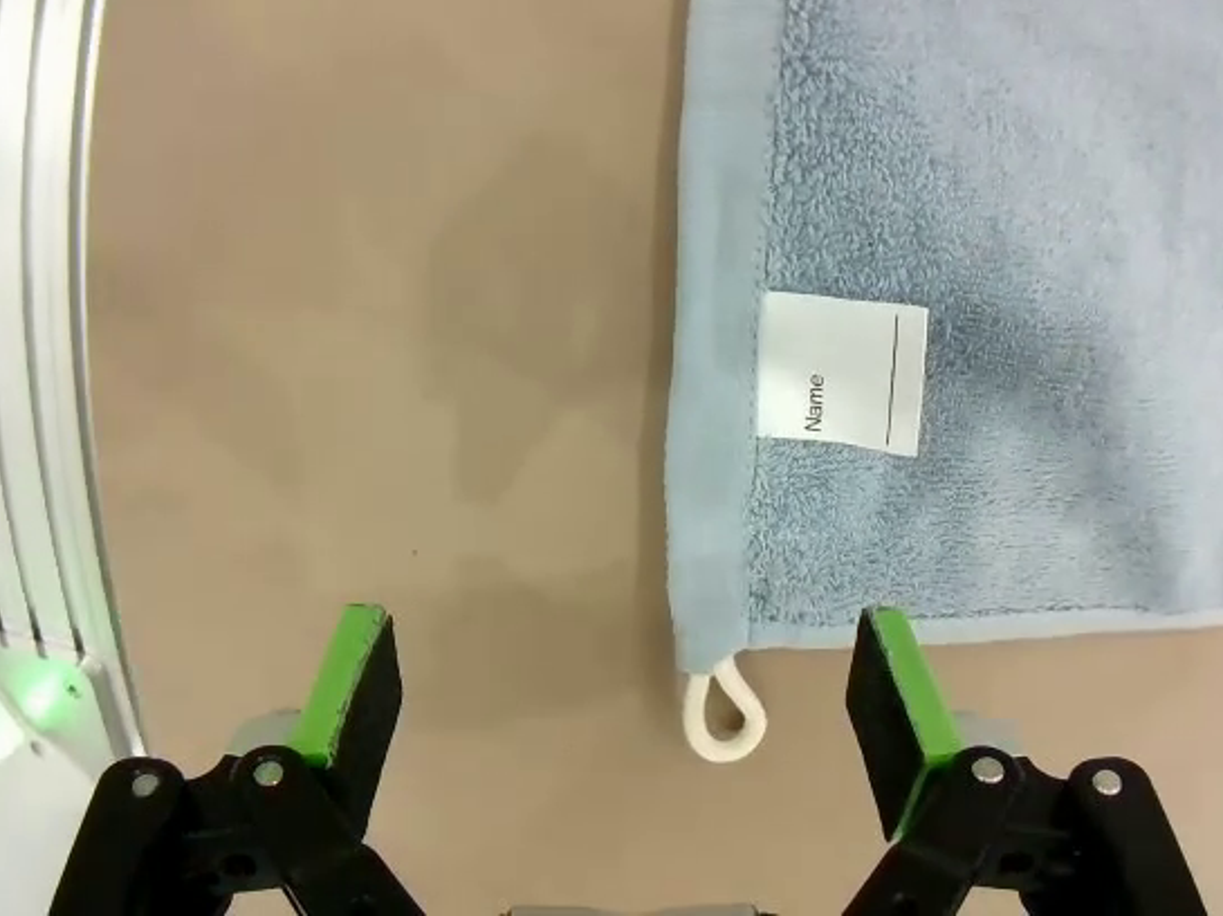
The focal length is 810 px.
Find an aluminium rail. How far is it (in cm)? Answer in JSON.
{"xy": [7, 243], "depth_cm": 28.4}
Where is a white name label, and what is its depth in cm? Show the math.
Location: (847, 376)
Opposite edges: (832, 444), (847, 298)
Size in pixels = √((847 - 832)² + (444 - 298)²) = 147 px
Actual size ≈ 3.1 cm
Depth = focal length × actual size / size in pixels = 810 × 3.1 / 147 = 17.1 cm
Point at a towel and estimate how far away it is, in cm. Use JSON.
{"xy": [1028, 176], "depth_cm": 15.5}
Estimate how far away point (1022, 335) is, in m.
0.164
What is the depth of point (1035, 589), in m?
0.180
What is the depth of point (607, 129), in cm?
15.2
